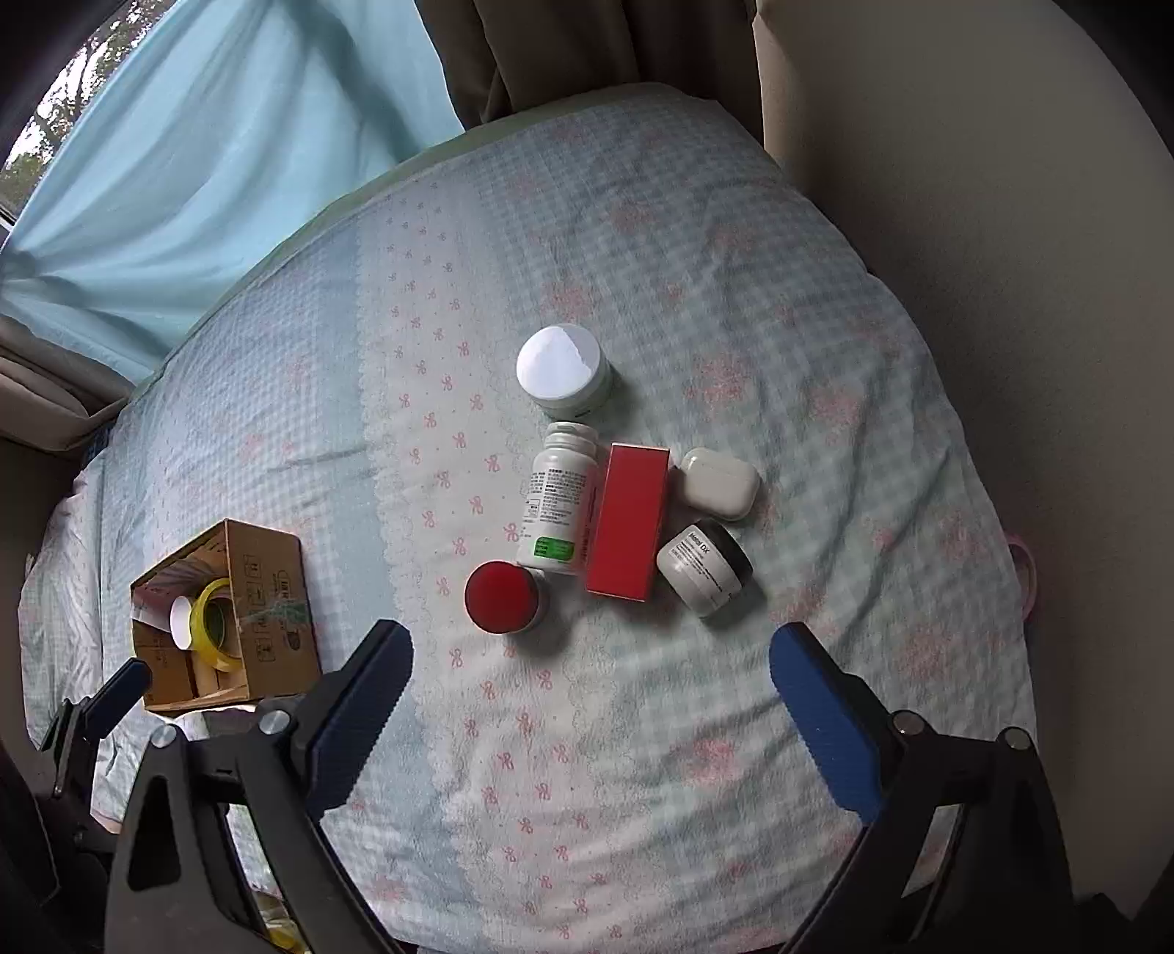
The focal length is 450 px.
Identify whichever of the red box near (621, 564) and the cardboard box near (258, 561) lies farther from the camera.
the cardboard box
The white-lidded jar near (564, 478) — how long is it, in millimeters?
about 106 millimeters
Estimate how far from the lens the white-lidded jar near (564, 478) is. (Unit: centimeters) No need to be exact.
about 31 centimeters
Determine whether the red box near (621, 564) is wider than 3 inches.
no
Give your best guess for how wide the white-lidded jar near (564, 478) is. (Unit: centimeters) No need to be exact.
about 5 centimeters
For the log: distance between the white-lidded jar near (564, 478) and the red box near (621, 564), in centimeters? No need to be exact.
about 7 centimeters
